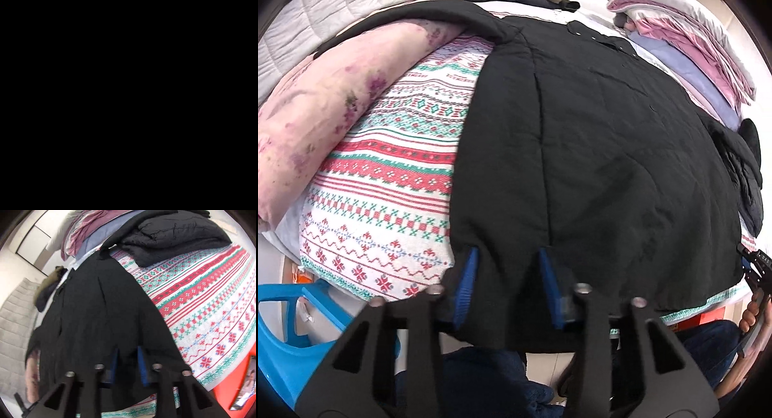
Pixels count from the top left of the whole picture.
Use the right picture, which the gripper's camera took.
d_depth(the spot at x=429, y=63, the spot at x=413, y=130)	5.0 cm
distance camera to the large black coat at x=595, y=144	19.8 cm
the large black coat at x=595, y=144 ↔ the spot at x=413, y=130 distance	19.9 cm
direct distance the spot at x=493, y=231–the spot at x=549, y=346	9.4 cm
3D dist the spot at x=415, y=149 to the spot at x=429, y=63	17.6 cm
the spot at x=415, y=149 depth from viewpoint	17.3 cm
deeper of the spot at x=507, y=163 and the spot at x=458, y=107	The spot at x=458, y=107
the spot at x=549, y=346 depth value	11.0 cm
